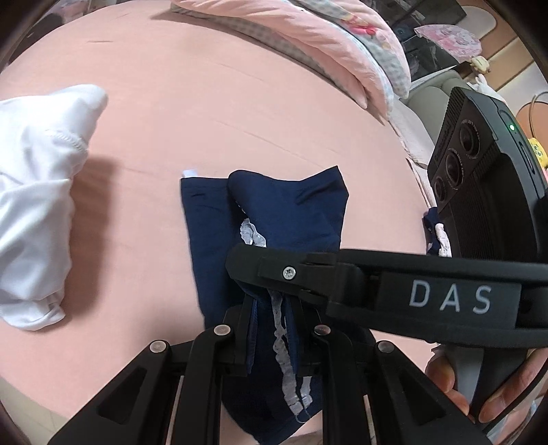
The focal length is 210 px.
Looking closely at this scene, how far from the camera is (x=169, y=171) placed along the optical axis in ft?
0.64

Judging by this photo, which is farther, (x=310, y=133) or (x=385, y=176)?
(x=385, y=176)

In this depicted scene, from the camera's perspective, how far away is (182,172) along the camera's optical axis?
0.20 meters

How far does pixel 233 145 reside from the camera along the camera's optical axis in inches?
9.70

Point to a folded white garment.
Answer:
(34, 205)

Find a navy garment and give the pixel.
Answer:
(274,218)

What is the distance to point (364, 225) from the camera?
301 mm

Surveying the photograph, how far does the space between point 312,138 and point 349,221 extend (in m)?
0.16

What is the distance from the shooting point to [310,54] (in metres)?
0.44

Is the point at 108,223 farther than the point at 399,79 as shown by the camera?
No

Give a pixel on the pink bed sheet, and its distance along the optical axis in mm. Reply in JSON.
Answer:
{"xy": [206, 103], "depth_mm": 256}

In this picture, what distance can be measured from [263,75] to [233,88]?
117 millimetres

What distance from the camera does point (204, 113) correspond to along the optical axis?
0.811ft

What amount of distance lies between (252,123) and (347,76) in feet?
1.48

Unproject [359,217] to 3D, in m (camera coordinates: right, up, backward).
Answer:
(0.134, 0.027, -0.302)

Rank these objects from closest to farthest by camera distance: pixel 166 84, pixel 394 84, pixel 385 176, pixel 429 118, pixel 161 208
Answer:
pixel 161 208 → pixel 166 84 → pixel 385 176 → pixel 394 84 → pixel 429 118

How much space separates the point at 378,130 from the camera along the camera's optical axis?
53.7 cm

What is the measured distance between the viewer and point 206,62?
297 millimetres

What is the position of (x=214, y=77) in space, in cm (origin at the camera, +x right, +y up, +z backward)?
(-9.8, 27.3, -28.7)

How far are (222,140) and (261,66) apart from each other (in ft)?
0.98
